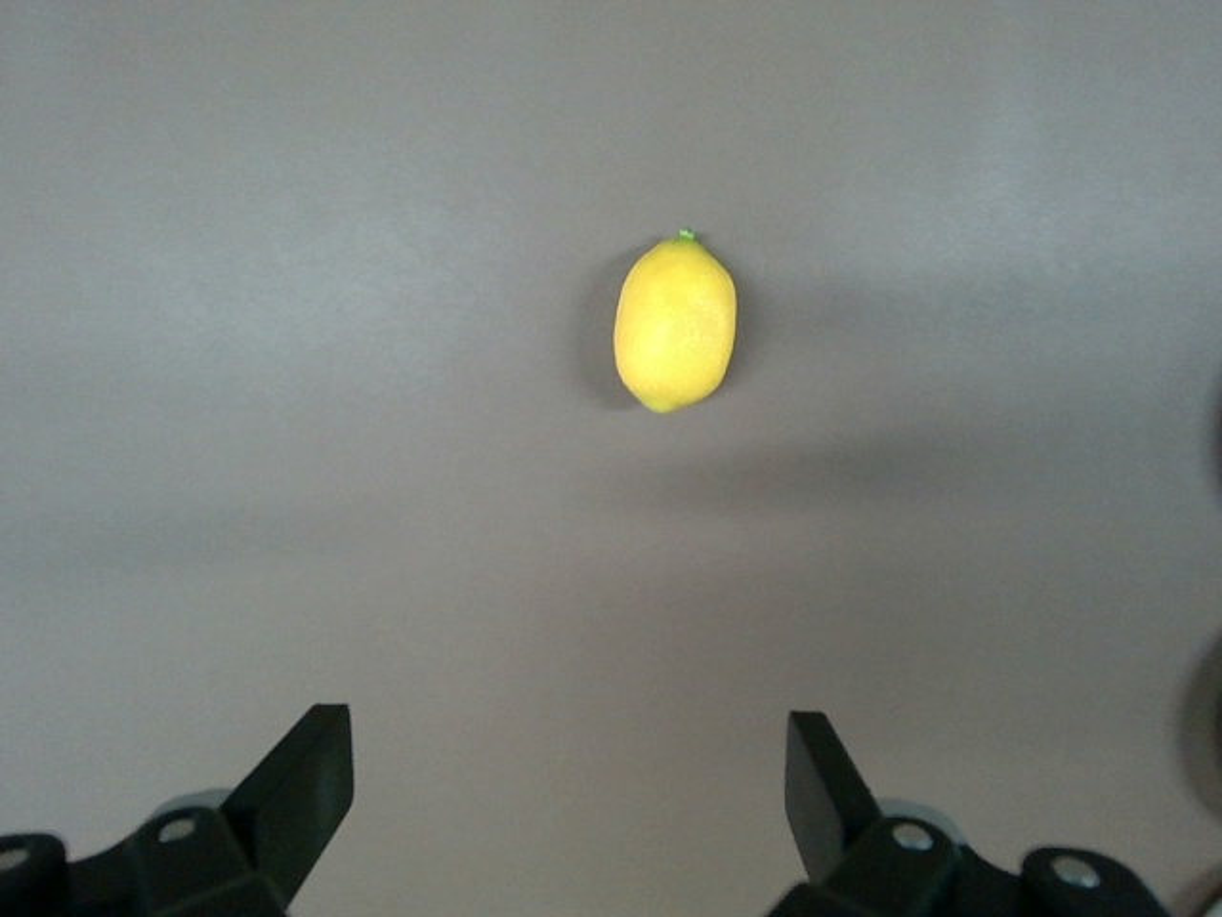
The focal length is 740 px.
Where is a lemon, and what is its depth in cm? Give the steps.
Location: (676, 310)
Opposite edges: (618, 316), (734, 326)
Size in the image = sqrt((734 - 618)^2 + (326 - 316)^2) = 116 px
True size: about 5.9 cm
Distance = focal length * true size / size in the image = 740 * 5.9 / 116 = 37.6 cm
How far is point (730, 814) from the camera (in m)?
0.491
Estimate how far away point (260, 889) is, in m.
0.089
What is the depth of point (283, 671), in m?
0.461
